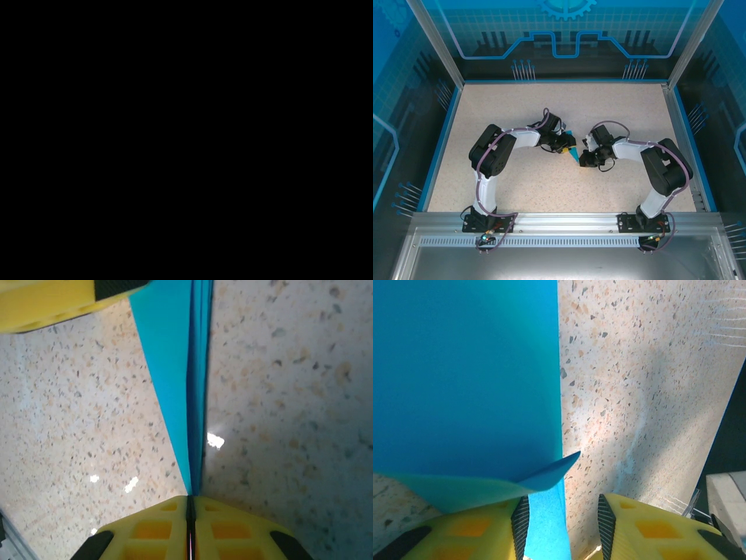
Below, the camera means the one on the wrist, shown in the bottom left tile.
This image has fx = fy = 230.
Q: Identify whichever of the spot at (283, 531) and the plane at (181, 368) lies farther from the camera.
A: plane at (181, 368)
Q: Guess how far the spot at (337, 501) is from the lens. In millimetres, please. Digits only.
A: 66
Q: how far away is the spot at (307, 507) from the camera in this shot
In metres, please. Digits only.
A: 0.071
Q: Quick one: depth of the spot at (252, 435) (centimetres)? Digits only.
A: 7.6
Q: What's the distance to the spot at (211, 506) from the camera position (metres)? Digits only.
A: 0.079
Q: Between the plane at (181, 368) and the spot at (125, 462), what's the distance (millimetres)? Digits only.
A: 62
